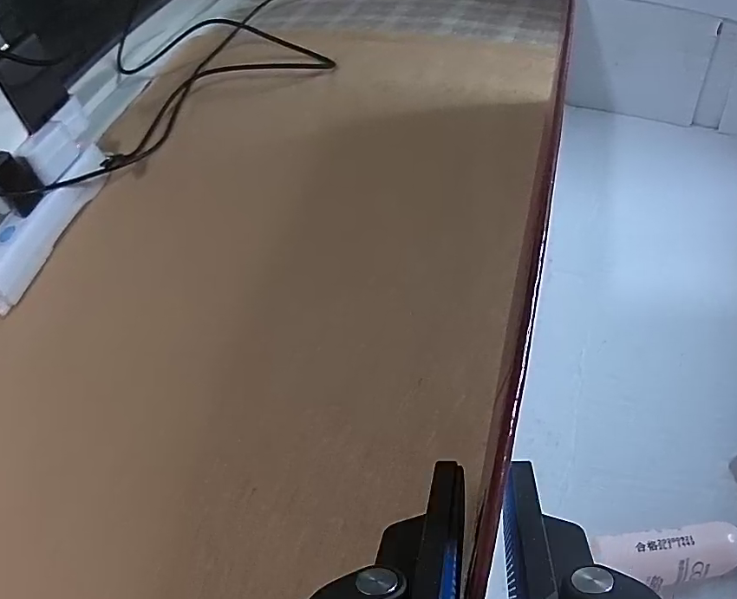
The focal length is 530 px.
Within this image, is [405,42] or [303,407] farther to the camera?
[405,42]

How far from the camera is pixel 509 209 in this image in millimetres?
256

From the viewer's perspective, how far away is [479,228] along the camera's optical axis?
0.828 ft

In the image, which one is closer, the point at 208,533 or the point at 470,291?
the point at 208,533

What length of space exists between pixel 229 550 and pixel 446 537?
0.459ft

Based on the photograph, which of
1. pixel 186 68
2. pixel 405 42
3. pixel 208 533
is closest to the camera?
pixel 208 533

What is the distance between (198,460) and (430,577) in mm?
162

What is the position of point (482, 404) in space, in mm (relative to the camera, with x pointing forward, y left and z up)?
(204, -44, -41)

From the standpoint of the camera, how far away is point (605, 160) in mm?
261

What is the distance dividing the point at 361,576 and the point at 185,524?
15.3cm

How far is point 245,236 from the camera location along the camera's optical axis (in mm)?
281

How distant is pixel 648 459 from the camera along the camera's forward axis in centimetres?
17.5

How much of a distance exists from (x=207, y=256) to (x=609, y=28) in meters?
0.248

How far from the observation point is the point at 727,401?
0.586 feet

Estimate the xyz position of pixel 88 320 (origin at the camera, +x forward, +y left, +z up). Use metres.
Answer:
(0.275, 0.161, -0.009)

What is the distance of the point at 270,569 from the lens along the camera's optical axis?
185 millimetres

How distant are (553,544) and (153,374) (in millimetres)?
214

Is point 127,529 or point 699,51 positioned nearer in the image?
point 127,529

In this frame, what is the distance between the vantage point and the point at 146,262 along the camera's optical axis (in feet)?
0.945

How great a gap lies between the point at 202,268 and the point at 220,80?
7.53 inches

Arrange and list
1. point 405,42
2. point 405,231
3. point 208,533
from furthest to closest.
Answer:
point 405,42 > point 405,231 > point 208,533

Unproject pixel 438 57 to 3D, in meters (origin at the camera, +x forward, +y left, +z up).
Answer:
(0.347, -0.042, 0.170)

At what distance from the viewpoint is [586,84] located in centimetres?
27.7
